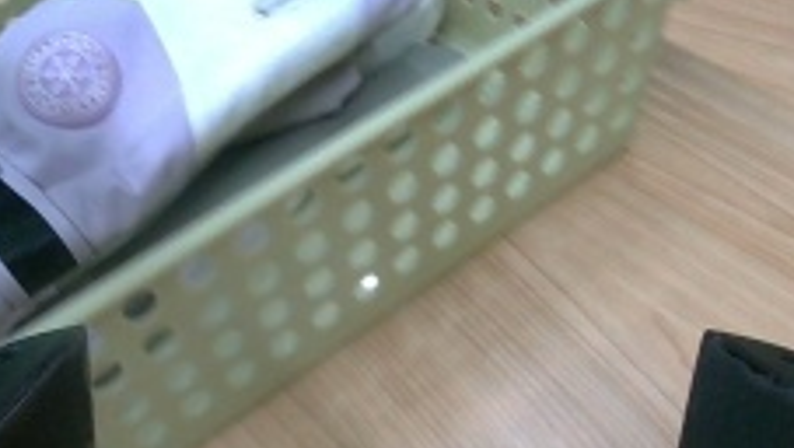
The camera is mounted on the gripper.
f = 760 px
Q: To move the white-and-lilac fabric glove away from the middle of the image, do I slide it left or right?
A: left
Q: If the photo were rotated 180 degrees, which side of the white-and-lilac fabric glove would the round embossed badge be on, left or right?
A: right
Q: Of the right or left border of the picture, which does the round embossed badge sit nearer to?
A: left
